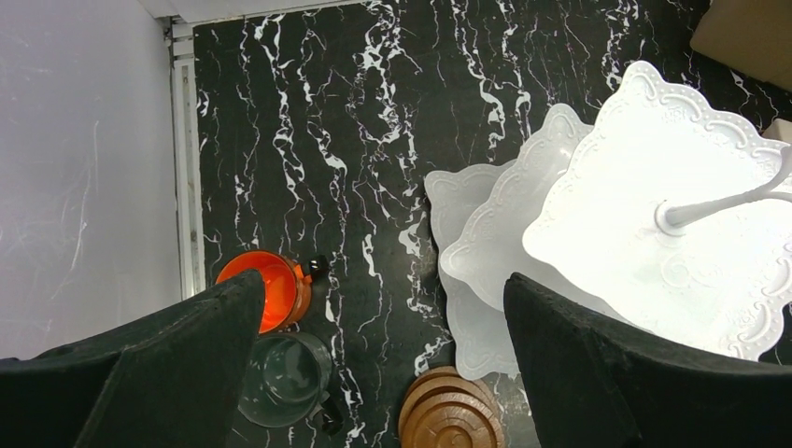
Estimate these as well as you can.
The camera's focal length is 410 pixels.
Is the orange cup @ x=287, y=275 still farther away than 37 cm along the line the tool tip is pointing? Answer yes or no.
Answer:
No
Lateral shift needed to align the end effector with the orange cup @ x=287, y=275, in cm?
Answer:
Left: 10.5 cm
